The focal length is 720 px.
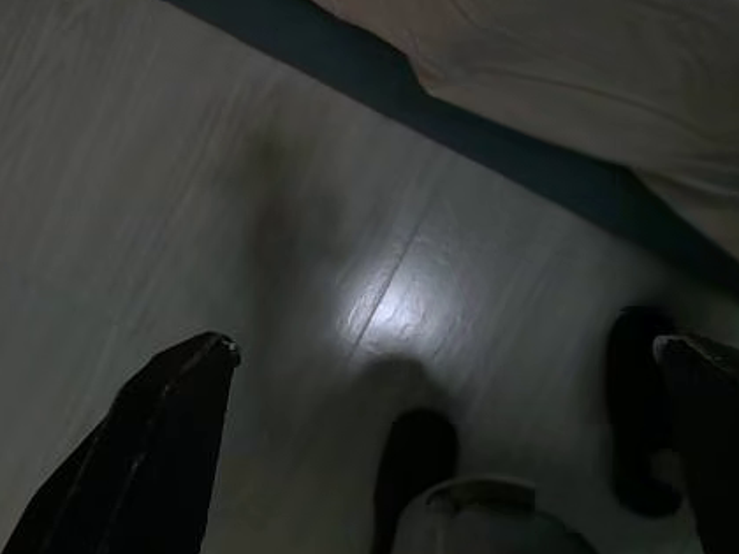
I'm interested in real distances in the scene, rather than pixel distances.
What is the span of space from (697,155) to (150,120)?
0.473m

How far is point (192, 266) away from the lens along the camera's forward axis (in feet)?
2.157

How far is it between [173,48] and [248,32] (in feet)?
0.235

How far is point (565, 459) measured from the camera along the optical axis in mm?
649

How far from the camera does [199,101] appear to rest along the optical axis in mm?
647

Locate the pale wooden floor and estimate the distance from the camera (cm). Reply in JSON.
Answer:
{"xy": [39, 180], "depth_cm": 65.8}

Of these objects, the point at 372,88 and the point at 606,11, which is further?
the point at 372,88

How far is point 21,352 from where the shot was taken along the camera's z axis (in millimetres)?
660

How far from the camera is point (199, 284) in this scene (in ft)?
2.158

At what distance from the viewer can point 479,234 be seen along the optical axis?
2.127ft

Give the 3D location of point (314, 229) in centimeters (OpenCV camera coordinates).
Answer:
(-5.0, -4.3, 65.3)

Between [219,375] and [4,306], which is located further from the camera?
[4,306]

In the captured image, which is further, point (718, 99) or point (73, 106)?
point (73, 106)

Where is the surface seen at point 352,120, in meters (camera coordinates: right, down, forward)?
(-0.014, -0.140, 0.644)

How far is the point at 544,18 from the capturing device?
1.040 ft

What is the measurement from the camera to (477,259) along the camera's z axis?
0.649m

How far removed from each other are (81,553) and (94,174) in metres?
0.641

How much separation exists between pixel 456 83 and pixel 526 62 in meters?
0.061
